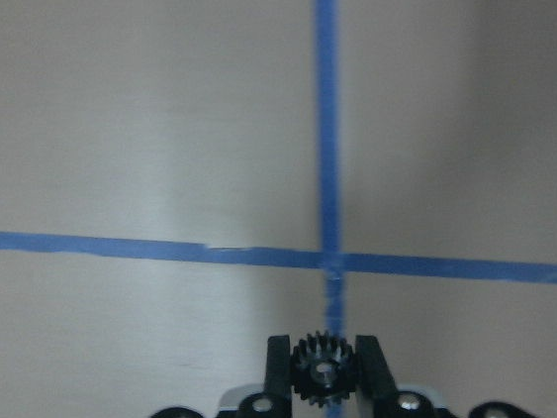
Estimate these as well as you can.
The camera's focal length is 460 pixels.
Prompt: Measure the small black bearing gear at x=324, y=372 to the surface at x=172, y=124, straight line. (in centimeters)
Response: 14.1 cm

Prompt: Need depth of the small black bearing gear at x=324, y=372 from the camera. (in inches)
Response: 5.3 in

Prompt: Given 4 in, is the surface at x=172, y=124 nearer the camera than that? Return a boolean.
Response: false

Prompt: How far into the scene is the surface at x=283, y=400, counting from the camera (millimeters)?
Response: 115 mm

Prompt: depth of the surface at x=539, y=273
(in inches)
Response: 8.6 in

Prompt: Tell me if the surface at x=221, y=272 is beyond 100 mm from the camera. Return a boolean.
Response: true

